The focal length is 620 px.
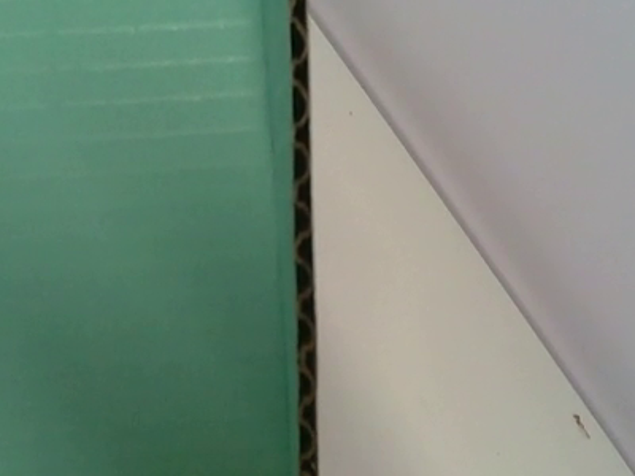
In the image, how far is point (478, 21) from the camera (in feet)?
1.55

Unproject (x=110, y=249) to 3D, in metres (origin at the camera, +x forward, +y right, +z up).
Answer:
(0.085, -0.029, -0.002)

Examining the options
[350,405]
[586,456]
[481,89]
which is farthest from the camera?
[481,89]

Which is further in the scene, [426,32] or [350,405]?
[426,32]

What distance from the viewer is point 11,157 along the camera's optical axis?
0.08 metres

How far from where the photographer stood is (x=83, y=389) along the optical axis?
0.09 metres

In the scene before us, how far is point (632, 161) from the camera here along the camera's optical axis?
17.30 inches

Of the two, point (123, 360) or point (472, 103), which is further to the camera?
point (472, 103)

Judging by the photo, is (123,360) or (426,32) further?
(426,32)

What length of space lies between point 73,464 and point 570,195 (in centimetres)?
44.8

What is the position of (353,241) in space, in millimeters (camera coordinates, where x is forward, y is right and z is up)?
(360, 20, -3)

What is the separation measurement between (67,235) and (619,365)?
0.49m

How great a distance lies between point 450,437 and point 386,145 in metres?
0.20

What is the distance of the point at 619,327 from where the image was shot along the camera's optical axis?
1.557 ft

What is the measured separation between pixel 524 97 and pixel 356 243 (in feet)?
0.65

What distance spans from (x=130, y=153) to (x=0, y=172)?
18mm

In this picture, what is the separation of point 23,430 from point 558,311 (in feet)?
1.54

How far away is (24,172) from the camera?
0.08m

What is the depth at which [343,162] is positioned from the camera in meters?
0.39

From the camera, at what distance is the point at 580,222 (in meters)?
0.47

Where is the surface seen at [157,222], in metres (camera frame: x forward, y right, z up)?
(0.086, -0.022, 0.002)

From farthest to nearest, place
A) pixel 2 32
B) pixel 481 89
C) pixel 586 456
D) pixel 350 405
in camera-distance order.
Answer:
pixel 481 89 → pixel 586 456 → pixel 350 405 → pixel 2 32

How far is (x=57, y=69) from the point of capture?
84mm
